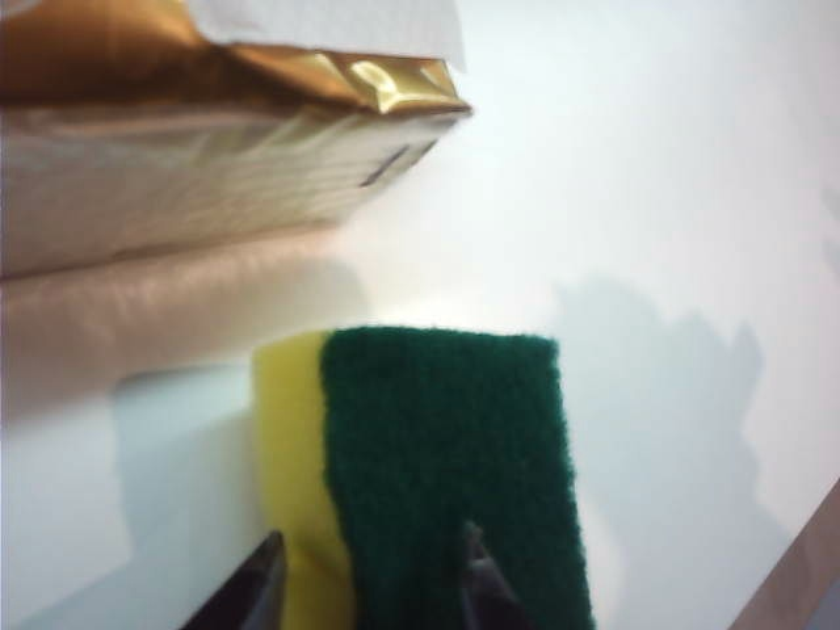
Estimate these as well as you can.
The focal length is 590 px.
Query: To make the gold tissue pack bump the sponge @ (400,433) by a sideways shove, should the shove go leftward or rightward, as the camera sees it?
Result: Rightward
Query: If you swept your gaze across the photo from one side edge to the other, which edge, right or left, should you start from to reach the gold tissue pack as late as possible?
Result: Right
